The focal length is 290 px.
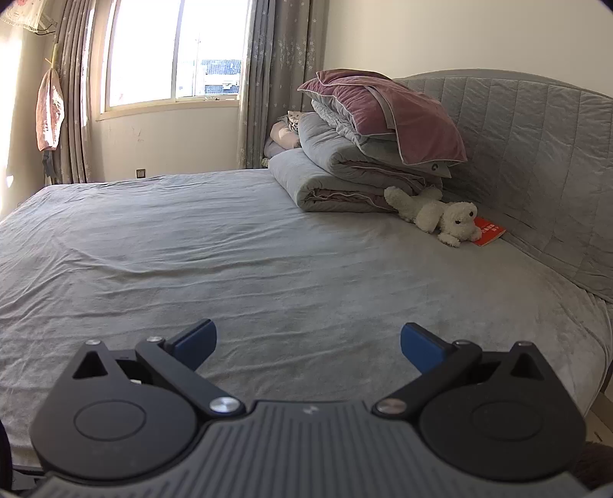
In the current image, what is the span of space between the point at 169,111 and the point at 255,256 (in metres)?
2.205

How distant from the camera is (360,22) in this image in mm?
1632

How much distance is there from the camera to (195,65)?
2043 millimetres

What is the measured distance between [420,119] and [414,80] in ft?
2.560

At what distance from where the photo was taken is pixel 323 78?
3.239ft

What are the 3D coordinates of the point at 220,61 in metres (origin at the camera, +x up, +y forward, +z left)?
(1.791, 2.110, 0.821)

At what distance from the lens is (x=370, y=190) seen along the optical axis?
958mm

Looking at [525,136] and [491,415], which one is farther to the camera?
[525,136]

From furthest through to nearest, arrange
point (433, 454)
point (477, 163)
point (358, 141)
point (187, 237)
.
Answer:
point (477, 163), point (358, 141), point (187, 237), point (433, 454)

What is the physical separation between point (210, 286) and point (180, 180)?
3.342 ft

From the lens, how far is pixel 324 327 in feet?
1.439

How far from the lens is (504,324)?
17.57 inches

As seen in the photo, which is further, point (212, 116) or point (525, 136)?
point (212, 116)

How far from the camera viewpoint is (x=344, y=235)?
2.535 ft

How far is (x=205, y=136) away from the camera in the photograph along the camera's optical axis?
2289 mm

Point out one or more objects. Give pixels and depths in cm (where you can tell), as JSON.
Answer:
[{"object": "red booklet", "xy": [489, 232], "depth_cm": 80.8}, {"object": "white plush dog", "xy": [441, 217], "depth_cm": 81.6}, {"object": "dusty-pink pillow", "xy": [383, 111], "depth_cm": 72.9}, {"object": "grey quilted headboard", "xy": [536, 153], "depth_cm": 70.2}, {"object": "sunlit window", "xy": [172, 58]}]

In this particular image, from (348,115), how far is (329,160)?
16.1cm

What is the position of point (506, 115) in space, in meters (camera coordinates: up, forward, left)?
(0.536, 0.803, -0.760)
